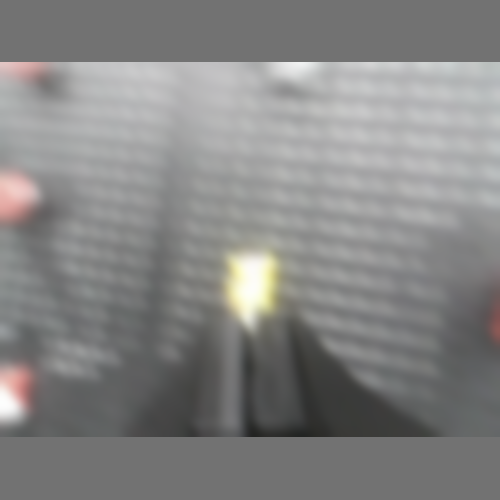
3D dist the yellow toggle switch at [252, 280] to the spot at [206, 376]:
184 mm
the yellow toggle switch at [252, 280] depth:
265 mm
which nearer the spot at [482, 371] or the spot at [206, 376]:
the spot at [206, 376]
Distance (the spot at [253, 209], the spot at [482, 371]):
185 mm
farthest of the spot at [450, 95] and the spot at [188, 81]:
the spot at [188, 81]
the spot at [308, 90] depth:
276 mm
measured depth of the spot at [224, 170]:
298 mm
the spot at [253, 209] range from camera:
290 mm
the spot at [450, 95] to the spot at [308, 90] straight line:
94 mm
